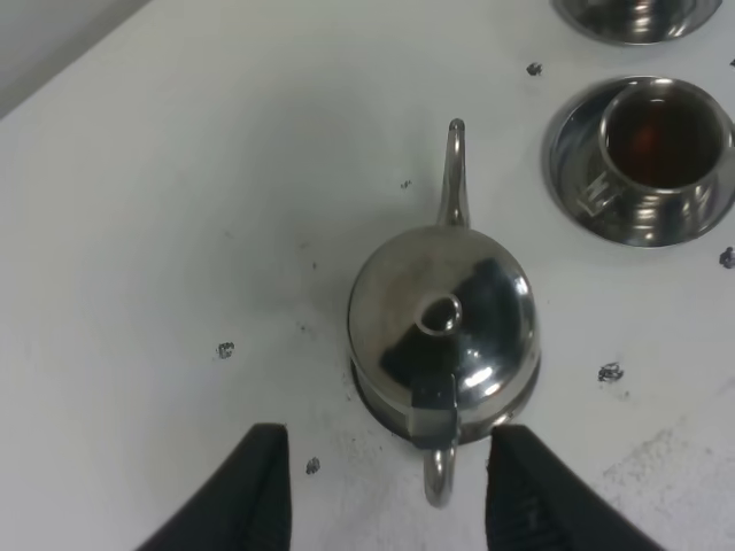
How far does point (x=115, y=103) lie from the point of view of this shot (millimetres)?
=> 417
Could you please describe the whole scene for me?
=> A shiny metal pot with a spout and a handle stands on a white surface marked with small dark specks. To its upper right are a metal cup on a saucer and part of another round metal piece at the top edge. Two dark gripper fingers reach in from the bottom of the view.
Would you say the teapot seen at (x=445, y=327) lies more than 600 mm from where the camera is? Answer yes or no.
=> No
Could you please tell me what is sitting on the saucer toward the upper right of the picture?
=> It is a shiny metal cup with some dark reddish-brown liquid in it.
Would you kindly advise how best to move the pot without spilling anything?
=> Grip its handle and keep it level.
